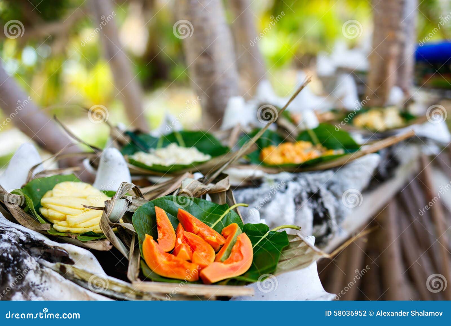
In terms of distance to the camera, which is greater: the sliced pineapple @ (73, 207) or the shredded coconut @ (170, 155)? the shredded coconut
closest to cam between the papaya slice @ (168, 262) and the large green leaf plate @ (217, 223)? the papaya slice
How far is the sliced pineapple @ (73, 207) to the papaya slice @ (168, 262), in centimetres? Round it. 26 centimetres
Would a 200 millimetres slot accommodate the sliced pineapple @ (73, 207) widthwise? yep
